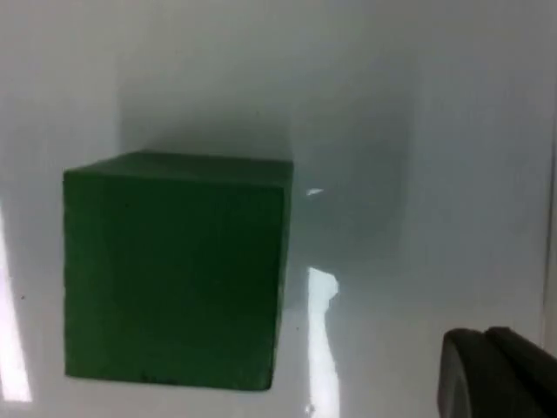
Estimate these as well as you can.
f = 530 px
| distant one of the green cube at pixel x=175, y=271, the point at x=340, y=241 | point at x=340, y=241 |
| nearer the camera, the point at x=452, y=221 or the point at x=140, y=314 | point at x=140, y=314 |
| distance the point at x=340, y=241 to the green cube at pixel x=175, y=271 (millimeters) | 64 |
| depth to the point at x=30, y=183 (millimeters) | 176 |
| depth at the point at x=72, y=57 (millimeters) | 169 |
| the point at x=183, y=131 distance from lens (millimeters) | 169 |
